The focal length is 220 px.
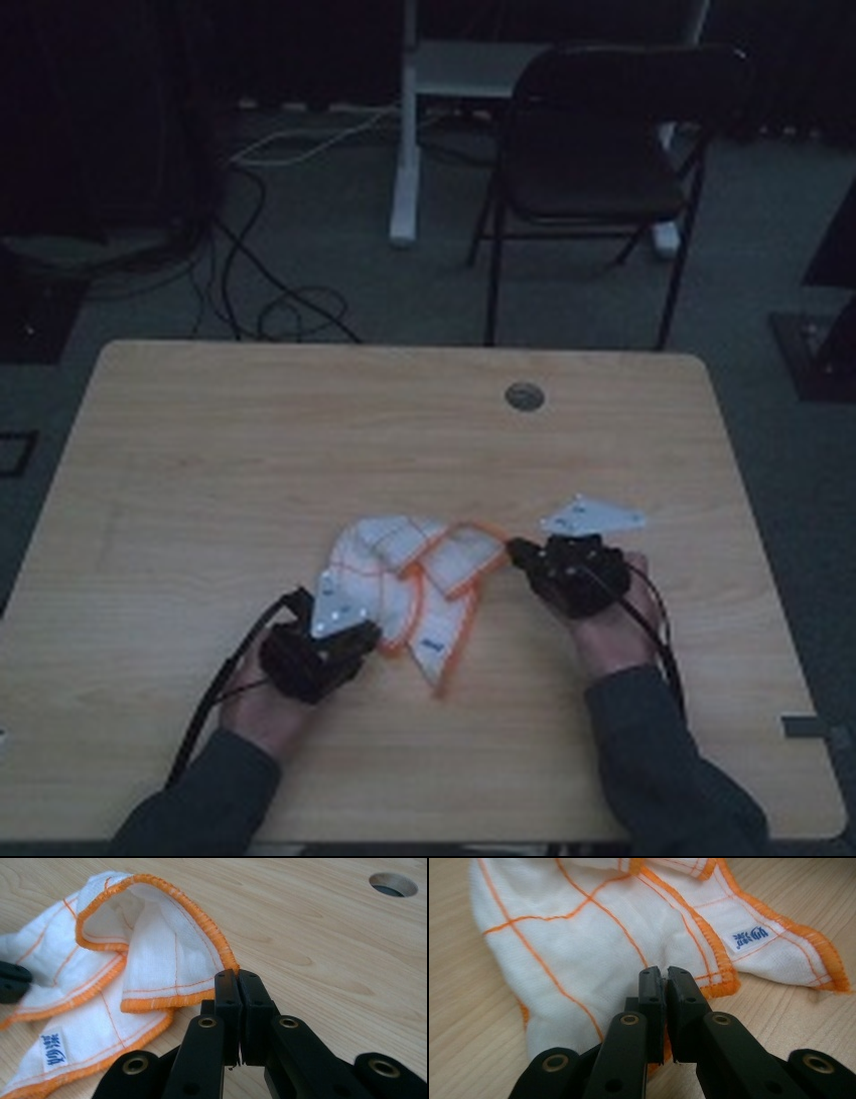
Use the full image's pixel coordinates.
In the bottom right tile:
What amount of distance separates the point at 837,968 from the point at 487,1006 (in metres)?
0.183

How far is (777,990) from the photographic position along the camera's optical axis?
0.392 feet

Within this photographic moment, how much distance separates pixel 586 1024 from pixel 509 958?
0.045 meters

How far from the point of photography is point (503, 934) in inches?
3.85

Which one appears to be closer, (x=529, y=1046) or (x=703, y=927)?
(x=529, y=1046)

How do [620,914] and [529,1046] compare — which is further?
[620,914]

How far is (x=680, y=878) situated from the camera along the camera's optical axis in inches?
5.70

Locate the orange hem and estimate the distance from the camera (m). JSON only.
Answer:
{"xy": [711, 937], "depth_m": 0.107}

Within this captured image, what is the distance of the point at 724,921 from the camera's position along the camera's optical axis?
124 mm

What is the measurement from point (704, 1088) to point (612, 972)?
60 millimetres

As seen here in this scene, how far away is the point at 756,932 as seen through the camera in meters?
0.114

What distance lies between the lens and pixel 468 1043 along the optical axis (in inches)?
4.21

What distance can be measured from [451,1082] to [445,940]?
0.090m

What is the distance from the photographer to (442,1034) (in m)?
0.109

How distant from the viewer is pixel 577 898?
12.7 centimetres

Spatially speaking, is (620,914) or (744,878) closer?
(620,914)

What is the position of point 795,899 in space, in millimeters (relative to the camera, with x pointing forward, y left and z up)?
(154, -108, 56)

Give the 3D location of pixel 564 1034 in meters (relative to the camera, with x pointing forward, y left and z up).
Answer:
(0.087, 0.031, -0.022)
